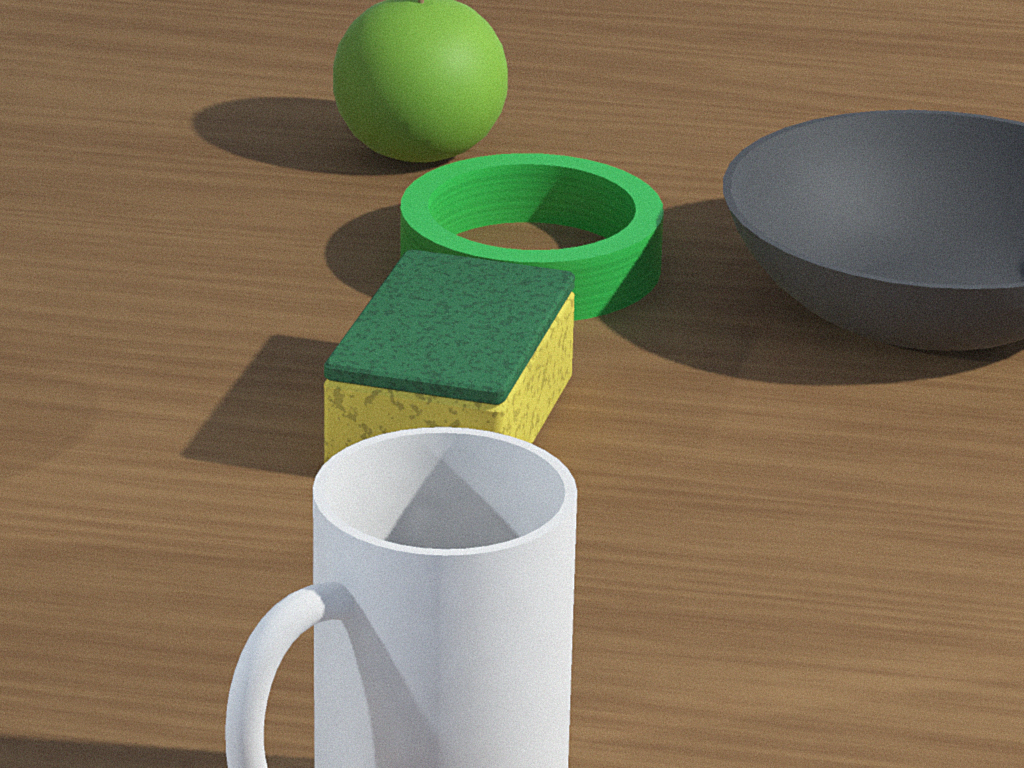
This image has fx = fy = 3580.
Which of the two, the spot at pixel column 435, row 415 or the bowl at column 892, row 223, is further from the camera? the bowl at column 892, row 223
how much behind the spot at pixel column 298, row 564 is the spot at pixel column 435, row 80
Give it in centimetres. Approximately 24.0cm.
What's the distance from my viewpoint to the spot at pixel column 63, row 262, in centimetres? Estimated at 131.1cm.
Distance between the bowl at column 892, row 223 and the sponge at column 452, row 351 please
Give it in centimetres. ~23.8cm
